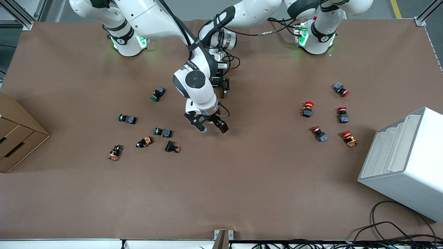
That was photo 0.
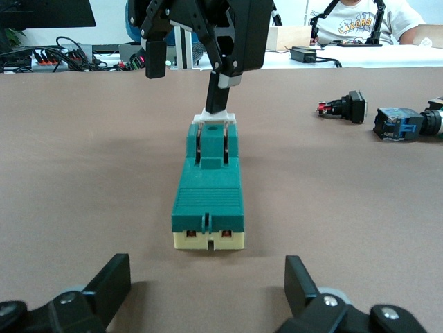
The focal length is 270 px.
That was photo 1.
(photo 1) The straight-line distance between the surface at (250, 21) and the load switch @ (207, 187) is 12.5 centimeters.
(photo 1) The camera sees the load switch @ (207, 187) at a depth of 17.6 centimeters.
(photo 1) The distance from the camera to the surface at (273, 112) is 40.9 centimeters.
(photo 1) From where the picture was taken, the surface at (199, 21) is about 21.0 centimeters away.
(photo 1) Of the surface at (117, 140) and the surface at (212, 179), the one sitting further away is the surface at (117, 140).
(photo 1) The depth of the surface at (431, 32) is 135.3 centimeters.
